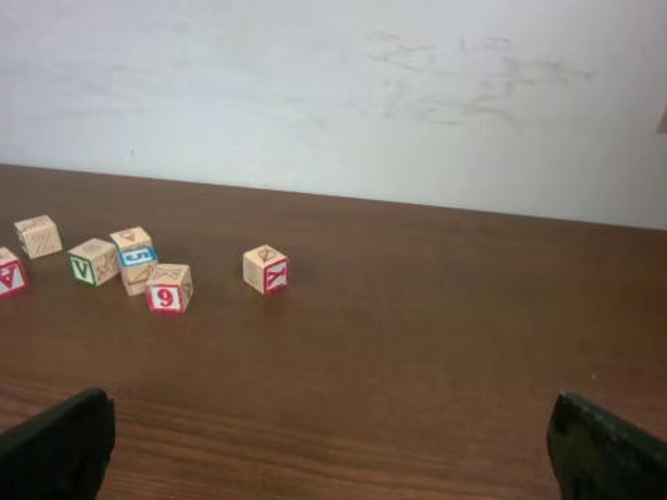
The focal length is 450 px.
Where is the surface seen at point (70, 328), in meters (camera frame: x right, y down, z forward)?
(-0.214, 0.064, 0.363)

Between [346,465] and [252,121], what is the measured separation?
1.510 feet

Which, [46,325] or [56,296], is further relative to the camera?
[56,296]

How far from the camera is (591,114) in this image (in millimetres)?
551

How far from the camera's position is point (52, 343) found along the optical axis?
1.134 ft

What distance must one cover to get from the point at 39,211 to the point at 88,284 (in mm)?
191

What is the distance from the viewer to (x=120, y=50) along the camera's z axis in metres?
0.570

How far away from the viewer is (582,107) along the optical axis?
0.548 metres

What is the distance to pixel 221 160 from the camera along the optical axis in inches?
24.90

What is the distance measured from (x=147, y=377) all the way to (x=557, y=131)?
0.538 metres

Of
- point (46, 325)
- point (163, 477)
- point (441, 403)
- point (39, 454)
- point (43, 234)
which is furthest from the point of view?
point (43, 234)

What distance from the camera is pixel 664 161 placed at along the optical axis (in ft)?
1.871

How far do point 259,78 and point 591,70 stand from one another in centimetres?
39.9

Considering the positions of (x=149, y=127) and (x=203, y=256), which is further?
(x=149, y=127)

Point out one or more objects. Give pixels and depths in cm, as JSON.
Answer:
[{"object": "white wall", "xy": [334, 96], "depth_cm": 57.2}, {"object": "red-faced block", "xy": [264, 268], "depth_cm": 40.6}]

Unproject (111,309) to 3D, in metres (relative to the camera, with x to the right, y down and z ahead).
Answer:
(-0.192, 0.051, 0.388)

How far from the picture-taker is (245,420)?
29.8 cm

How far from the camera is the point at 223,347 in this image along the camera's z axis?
356mm
